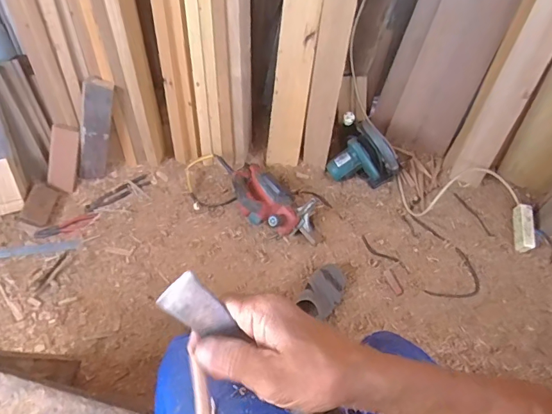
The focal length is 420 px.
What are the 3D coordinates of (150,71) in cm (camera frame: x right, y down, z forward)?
(-37.0, -40.5, 127.8)

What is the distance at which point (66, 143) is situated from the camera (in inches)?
53.45

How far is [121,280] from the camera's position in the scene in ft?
4.32

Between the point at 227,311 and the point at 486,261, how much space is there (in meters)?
1.20

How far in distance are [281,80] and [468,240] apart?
0.79 meters

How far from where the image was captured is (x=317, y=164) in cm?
141.7

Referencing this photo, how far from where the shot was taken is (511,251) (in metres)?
1.30

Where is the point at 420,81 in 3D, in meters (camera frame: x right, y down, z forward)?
(0.483, -0.419, 1.360)

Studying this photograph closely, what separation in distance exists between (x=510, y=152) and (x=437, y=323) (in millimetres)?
600

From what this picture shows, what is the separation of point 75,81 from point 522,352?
5.036ft

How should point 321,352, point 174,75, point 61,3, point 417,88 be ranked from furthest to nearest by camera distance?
1. point 417,88
2. point 174,75
3. point 61,3
4. point 321,352

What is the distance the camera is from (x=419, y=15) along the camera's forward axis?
1.26 metres

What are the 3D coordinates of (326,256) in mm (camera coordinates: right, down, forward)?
(164, 157, 1331)

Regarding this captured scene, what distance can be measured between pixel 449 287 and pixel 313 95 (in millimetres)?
725

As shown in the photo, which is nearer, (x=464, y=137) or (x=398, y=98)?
(x=464, y=137)

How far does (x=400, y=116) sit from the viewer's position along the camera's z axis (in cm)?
145.7

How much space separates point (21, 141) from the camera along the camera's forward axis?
54.30 inches

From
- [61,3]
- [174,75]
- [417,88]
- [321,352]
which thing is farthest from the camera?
[417,88]

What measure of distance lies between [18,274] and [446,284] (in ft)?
4.24

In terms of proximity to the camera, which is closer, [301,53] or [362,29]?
[301,53]

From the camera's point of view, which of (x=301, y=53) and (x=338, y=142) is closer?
(x=301, y=53)

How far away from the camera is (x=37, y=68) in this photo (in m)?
1.22

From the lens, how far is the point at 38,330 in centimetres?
121.8
